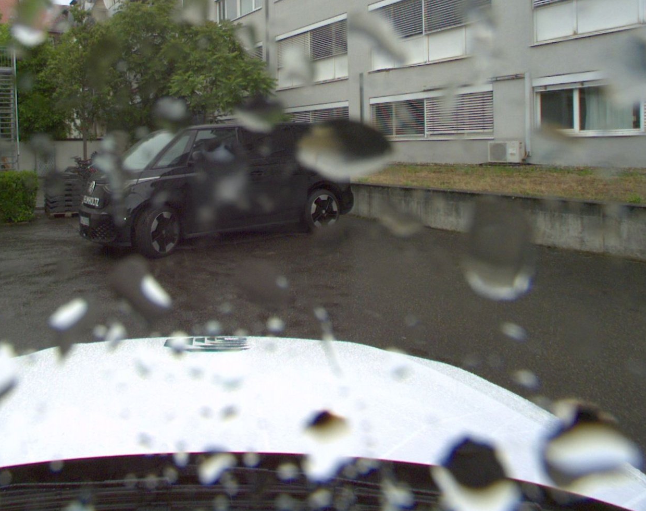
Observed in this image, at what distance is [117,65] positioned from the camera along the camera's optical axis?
17700 millimetres

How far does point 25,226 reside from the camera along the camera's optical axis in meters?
9.51

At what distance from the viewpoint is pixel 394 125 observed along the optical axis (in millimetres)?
16775

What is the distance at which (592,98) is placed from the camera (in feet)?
42.2

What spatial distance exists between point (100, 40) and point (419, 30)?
10.8m

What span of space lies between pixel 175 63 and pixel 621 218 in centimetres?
1534

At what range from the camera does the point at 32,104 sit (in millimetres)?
19037

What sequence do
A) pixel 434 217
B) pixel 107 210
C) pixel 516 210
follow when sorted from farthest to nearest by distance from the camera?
pixel 434 217 > pixel 516 210 > pixel 107 210

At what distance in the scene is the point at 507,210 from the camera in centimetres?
827

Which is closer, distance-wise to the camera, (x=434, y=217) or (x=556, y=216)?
(x=556, y=216)

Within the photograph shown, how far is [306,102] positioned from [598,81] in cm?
987

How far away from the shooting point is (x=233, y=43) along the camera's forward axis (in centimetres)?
1931

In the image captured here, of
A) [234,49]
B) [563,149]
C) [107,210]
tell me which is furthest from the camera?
[234,49]

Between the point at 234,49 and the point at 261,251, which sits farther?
the point at 234,49

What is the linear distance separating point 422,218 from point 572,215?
2329 millimetres

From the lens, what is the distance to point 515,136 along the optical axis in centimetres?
1387

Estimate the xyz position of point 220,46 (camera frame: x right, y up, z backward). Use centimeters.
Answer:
(-390, 795, -1847)

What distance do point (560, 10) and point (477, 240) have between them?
767cm

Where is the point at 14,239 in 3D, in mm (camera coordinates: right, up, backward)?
(-6237, 172, -9338)

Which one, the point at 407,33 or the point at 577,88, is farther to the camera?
the point at 407,33

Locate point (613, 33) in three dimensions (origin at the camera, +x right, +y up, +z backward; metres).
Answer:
(6.04, 4.73, -11.85)

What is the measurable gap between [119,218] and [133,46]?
13.7 metres

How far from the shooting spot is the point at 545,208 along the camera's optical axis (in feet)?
25.8
